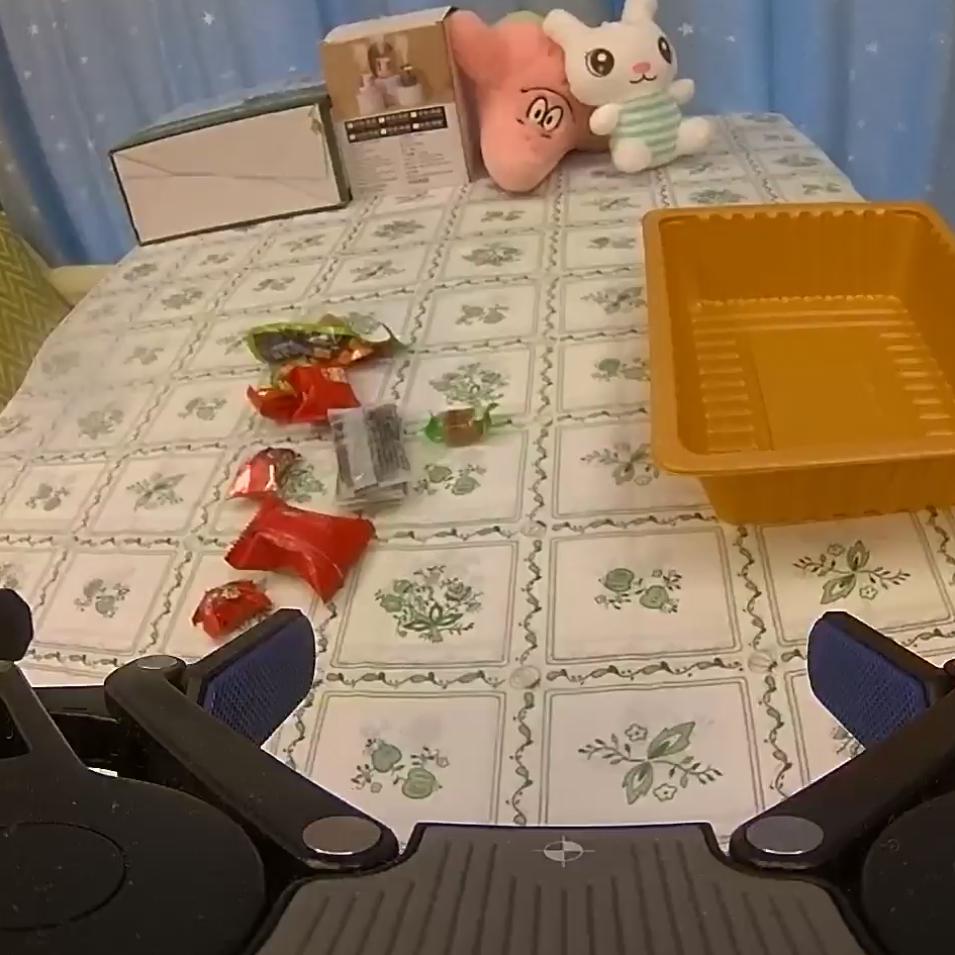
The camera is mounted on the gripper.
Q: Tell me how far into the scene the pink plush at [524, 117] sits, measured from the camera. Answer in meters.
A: Maybe 0.724 m.
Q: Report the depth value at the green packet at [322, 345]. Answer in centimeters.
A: It's about 51.5 cm away.
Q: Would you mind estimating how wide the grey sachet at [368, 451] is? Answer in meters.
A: It measures about 0.040 m.
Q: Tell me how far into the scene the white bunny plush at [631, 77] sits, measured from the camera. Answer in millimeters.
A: 681 mm, roughly.
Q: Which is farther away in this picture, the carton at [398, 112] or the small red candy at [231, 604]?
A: The carton is the farther one.
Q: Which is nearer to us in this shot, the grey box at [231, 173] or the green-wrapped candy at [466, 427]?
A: The nearer one is the green-wrapped candy.
